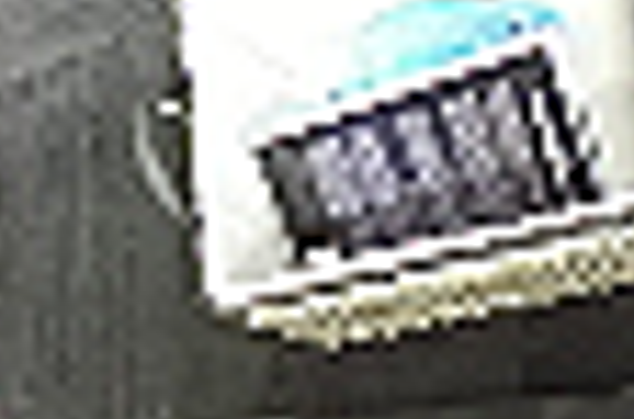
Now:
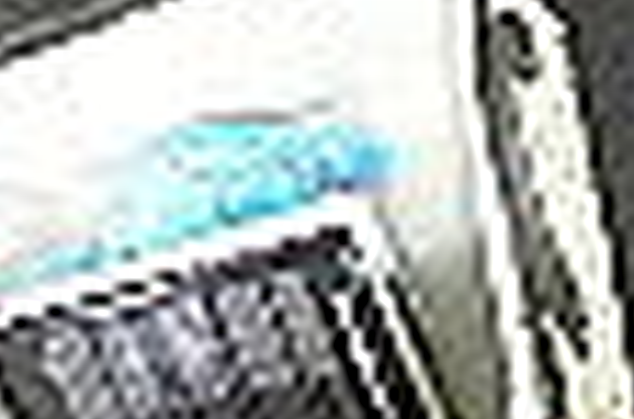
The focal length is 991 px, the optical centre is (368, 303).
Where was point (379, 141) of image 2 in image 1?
[554, 9]
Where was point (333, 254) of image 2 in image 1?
[535, 67]
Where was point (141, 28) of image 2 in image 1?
out of view
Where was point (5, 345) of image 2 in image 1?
[280, 153]
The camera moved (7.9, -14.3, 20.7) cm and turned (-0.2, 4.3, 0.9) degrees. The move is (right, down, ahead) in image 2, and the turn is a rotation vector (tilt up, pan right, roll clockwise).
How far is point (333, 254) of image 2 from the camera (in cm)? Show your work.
Match in image 1: (535, 67)
Lens distortion: small
With the camera's turn undone = (535, 67) rotated by (0.2, -4.3, -0.9) degrees = (456, 64)
Parallax in y = 64 - 254 = -190 px
Pixels from centre = 64 - 303 = -239 px
Depth = (focal length * move down - pixels from centre * move ahead) / parallax = (991 * (-14.3) - (-239) * 20.7) / (-190) = (-14171.3 - (-4947.3)) / (-190) = -9224 / (-190) = 48.5 cm
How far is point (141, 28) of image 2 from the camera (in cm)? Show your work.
Match in image 1: out of view, so can't triangulate
Depth ~ 52.9 cm
